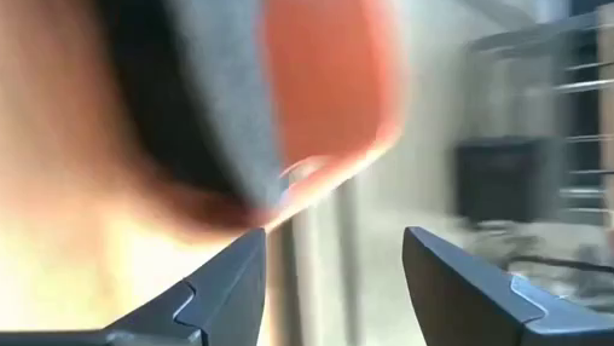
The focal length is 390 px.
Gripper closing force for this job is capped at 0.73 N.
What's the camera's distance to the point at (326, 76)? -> It's about 263 mm away.
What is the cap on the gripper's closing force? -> 0.73 N.
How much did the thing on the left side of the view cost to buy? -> Can't tell from a photo.
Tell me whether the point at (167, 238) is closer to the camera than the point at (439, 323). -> no
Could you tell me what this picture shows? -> A blurry close view of an orange, grey and black object looms over two dark gripper fingers, with a pale surface and a dark boxy shape in the background.
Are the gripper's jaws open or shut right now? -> Open.
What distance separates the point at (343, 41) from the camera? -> Somewhere near 254 mm.
